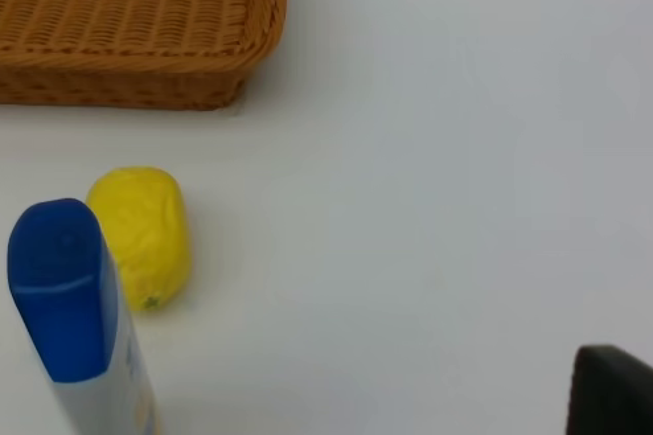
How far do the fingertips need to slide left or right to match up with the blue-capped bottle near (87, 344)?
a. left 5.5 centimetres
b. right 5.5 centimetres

a

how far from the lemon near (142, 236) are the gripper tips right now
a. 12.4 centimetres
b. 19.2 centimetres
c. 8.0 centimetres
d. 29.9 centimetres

d

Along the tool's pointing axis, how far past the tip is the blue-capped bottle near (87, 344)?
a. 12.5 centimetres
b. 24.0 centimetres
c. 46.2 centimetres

a

